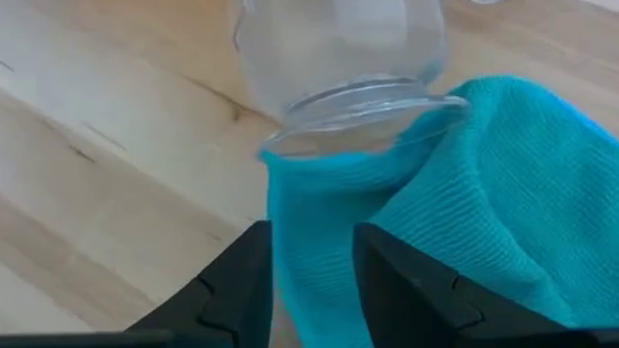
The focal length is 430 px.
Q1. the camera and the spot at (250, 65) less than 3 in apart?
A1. no

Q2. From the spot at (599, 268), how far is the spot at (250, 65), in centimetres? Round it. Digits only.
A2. 13

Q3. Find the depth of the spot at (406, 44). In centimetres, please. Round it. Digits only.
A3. 11

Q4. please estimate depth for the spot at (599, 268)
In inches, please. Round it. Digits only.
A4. 6

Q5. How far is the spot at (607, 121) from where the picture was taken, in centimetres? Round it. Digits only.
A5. 15

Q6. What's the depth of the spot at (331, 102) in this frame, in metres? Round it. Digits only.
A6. 0.12

